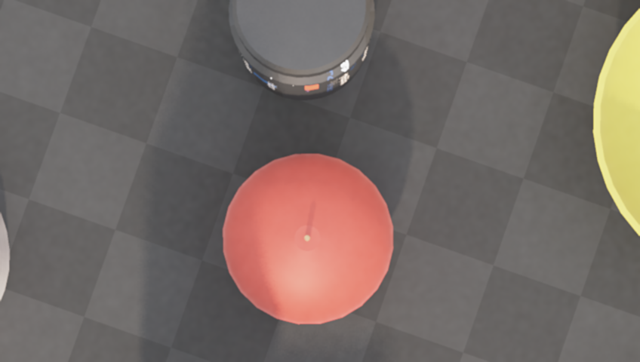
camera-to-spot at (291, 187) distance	66.8 cm
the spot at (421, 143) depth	73.9 cm
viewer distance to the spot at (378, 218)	67.7 cm
